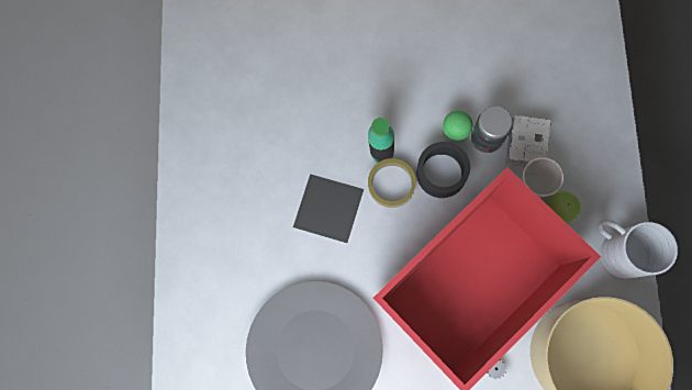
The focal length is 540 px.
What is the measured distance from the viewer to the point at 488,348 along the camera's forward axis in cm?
88.4

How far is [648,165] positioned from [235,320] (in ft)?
3.531

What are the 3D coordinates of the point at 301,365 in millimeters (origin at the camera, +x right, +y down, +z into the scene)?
(-81, 312, 988)

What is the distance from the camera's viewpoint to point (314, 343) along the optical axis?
39.14 inches

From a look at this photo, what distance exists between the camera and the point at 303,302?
1.007m

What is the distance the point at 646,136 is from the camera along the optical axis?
4.462ft

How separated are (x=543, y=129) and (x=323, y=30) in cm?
48.2

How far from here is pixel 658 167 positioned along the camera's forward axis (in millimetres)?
1303

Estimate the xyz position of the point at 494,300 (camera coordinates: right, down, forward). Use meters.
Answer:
(0.274, 0.194, 0.983)

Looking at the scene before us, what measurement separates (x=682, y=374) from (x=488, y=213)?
0.670 metres

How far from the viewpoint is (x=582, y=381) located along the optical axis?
0.938 metres

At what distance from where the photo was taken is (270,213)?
3.472 ft

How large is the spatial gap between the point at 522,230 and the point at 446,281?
17.3 centimetres

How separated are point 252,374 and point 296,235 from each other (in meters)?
0.265

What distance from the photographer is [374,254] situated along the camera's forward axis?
40.30 inches

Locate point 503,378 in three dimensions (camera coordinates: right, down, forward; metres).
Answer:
(0.284, 0.330, 0.955)

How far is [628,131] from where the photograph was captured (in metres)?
1.031
